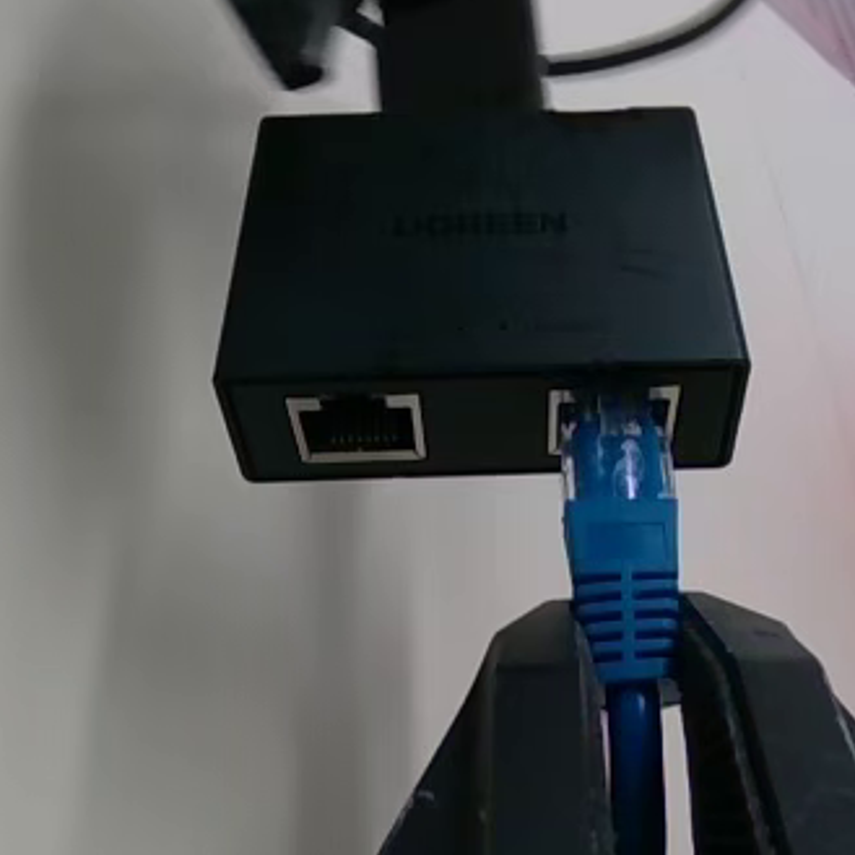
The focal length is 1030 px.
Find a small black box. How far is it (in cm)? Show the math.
Pixel: (448, 276)
Edge pixels: (229, 300), (731, 285)
Apparent size = sqrt((731 - 229)^2 + (300 - 285)^2) = 502 px
True size ≈ 5.8 cm
Depth = focal length * true size / apparent size = 1030 * 5.8 / 502 = 11.9 cm
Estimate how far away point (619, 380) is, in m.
0.114
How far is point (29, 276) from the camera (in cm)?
19.2
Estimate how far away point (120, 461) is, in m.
0.184
